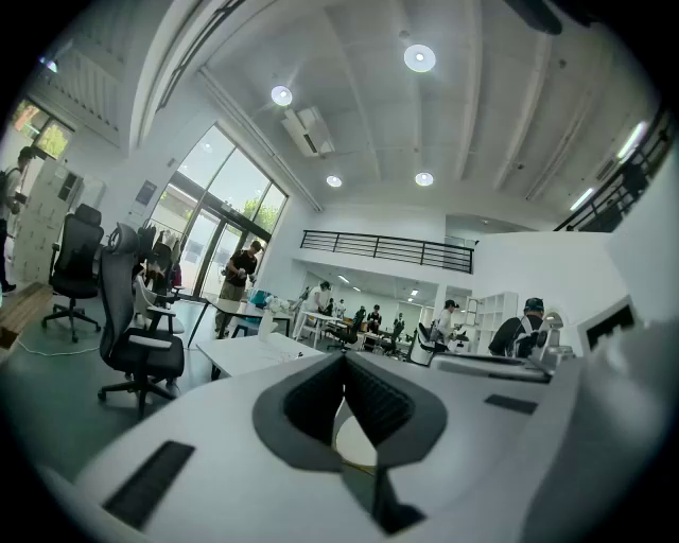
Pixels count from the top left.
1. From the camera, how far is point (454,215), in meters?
4.71
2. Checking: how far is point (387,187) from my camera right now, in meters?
5.54
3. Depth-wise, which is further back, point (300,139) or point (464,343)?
point (300,139)
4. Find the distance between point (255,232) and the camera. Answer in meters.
4.68
